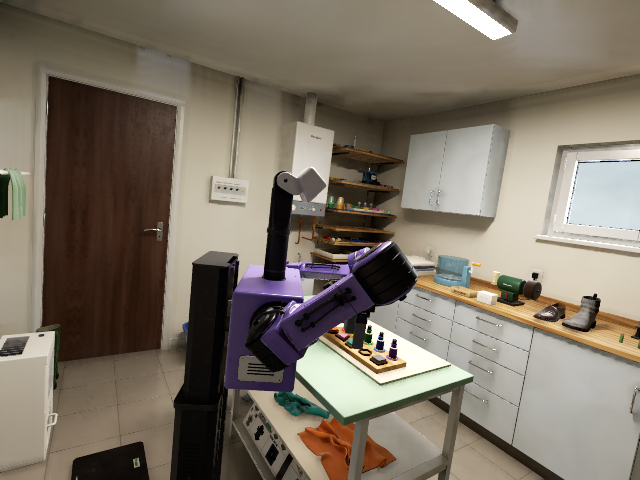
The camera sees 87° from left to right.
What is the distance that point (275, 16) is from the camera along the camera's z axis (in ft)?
6.013

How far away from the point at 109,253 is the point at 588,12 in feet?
10.390

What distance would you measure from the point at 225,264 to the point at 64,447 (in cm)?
168.7

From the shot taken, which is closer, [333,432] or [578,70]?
[333,432]

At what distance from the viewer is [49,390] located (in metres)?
1.654

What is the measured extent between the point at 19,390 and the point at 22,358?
150 millimetres

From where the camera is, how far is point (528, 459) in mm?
1948

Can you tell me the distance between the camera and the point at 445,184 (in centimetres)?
280.7

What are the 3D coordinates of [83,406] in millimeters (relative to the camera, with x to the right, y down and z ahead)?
(-1427, 1005, 2034)

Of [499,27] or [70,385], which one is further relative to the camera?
[70,385]

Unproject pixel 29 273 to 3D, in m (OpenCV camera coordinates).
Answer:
(-1.979, 0.228, 2.295)

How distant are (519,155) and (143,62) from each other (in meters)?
2.879

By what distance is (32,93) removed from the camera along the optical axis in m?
2.165

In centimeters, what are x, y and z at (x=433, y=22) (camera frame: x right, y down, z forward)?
(57.8, -110.8, 171.6)

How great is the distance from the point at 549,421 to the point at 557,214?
1364 mm

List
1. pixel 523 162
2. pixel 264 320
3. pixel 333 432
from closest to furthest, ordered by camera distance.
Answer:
pixel 264 320
pixel 333 432
pixel 523 162

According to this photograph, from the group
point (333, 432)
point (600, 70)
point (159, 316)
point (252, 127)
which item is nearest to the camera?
point (333, 432)

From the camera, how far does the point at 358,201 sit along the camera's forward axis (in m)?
3.758

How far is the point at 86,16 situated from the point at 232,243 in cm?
182.8

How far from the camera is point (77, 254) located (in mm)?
2427

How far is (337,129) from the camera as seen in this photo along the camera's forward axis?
3462 mm

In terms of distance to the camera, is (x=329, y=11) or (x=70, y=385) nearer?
(x=329, y=11)

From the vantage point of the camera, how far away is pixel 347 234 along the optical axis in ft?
12.285
